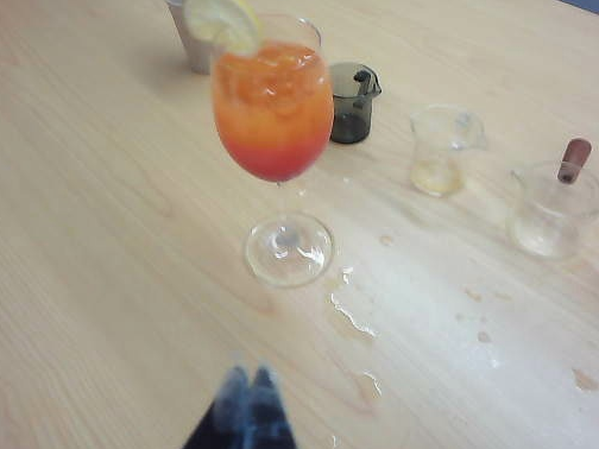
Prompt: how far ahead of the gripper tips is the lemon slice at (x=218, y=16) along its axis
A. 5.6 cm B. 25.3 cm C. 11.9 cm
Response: B

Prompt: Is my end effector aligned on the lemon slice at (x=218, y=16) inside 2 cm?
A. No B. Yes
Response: A

